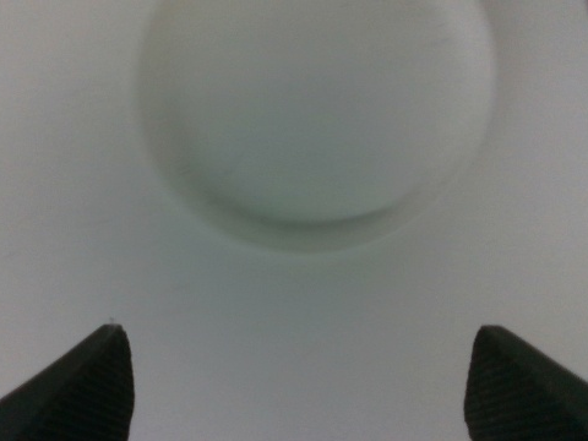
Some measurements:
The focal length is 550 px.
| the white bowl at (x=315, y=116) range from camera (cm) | 29.6 |
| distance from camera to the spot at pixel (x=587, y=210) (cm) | 29.3 |
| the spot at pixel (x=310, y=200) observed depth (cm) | 29.1 |
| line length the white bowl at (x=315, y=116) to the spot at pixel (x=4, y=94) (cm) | 17.0 |
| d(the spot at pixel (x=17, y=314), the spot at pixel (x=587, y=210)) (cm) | 29.8 |
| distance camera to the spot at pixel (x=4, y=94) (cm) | 29.6 |
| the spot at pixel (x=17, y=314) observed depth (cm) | 28.1 |
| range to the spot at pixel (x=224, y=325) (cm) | 28.4 |
